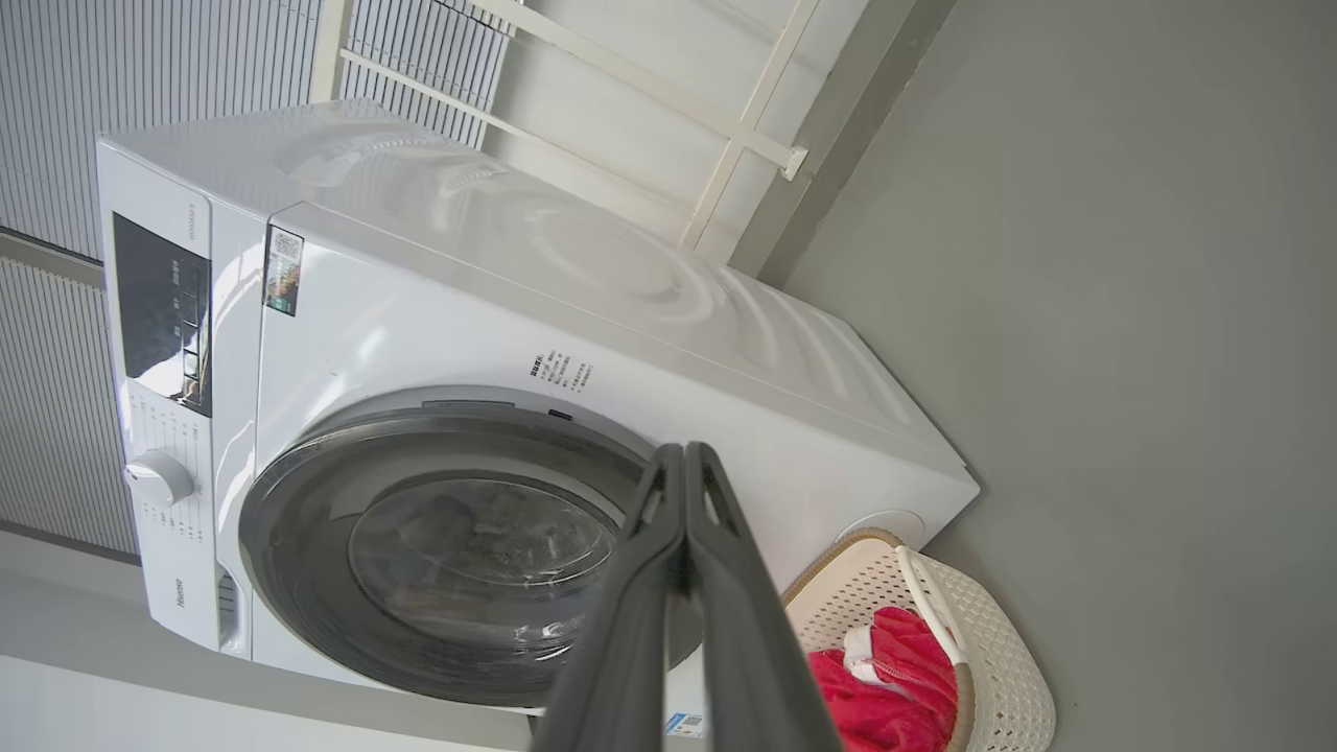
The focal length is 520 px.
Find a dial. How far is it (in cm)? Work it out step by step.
Location: (160, 478)
Edge pixels: (143, 453), (172, 504)
Size in pixels = √((172 − 143)² + (504 − 453)²) = 59 px
Actual size ≈ 5.1 cm
Depth = focal length × actual size / size in pixels = 520 × 5.1 / 59 = 44.9 cm
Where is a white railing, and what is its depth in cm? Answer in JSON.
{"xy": [731, 126], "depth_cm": 114.3}
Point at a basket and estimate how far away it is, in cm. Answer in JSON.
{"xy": [861, 581], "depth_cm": 56.3}
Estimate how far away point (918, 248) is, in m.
0.801
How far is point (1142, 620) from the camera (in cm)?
38.5
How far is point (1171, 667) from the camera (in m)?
0.358
